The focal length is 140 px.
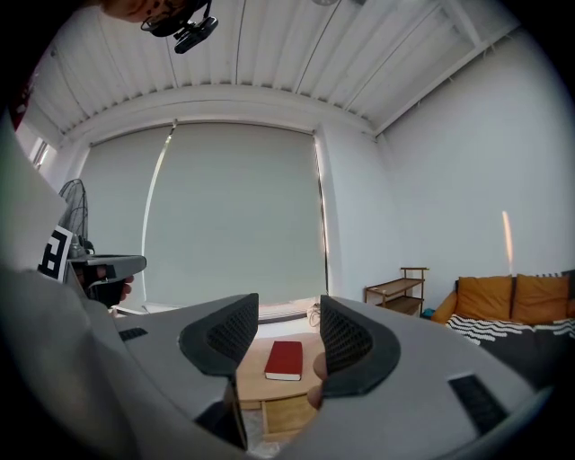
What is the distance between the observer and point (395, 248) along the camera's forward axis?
4.585ft

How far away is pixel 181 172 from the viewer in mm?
1029

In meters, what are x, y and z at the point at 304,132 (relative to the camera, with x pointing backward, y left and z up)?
(-1.507, -0.167, 1.224)

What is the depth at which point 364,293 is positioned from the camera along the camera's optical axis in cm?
115.6

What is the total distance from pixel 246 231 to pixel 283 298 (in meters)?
0.685

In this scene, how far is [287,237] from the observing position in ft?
4.083

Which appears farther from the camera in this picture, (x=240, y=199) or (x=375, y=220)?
(x=375, y=220)

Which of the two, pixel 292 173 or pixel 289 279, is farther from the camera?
pixel 292 173

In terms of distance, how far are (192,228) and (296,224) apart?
3.038ft

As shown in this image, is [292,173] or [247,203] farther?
[292,173]

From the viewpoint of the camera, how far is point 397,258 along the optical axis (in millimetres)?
1384

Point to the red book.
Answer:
[284, 359]

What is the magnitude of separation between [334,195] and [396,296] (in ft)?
4.527

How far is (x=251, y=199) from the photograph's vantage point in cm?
119.5

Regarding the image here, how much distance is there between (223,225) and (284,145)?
1.085 meters

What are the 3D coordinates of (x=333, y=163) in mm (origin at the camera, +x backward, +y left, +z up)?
(-1291, -442, 672)

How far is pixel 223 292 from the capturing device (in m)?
1.000

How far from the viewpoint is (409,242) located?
136.4 centimetres
